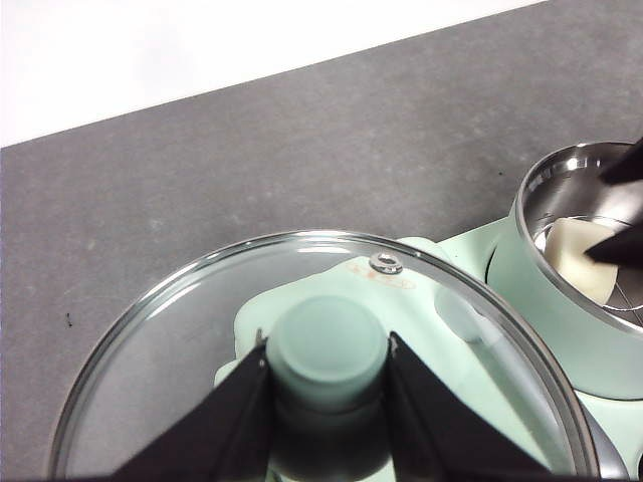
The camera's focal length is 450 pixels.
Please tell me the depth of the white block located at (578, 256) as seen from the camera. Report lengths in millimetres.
293

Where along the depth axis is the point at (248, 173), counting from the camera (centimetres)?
51.6

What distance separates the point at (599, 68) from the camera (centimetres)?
62.5

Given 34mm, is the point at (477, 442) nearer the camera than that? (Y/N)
N

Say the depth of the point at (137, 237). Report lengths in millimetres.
462

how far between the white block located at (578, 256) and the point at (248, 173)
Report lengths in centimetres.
34.6

